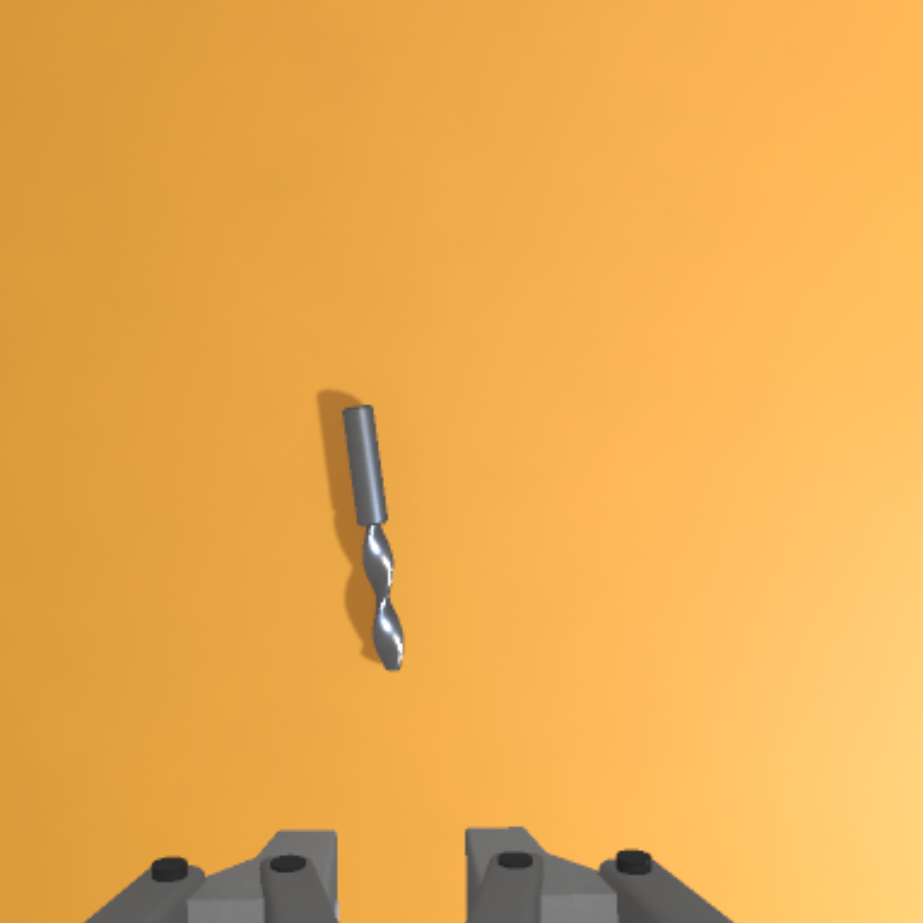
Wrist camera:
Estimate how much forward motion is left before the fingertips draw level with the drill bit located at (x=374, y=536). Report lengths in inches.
11.4 inches

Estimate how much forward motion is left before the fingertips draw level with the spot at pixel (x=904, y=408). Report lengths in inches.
11.8 inches

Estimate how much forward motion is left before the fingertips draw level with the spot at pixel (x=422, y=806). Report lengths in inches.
11.9 inches

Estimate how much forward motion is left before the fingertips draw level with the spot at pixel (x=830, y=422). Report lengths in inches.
11.8 inches

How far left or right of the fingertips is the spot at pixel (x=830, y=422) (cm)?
Right by 17.9 centimeters

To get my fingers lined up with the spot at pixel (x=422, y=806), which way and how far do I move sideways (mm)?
Right by 11 millimeters

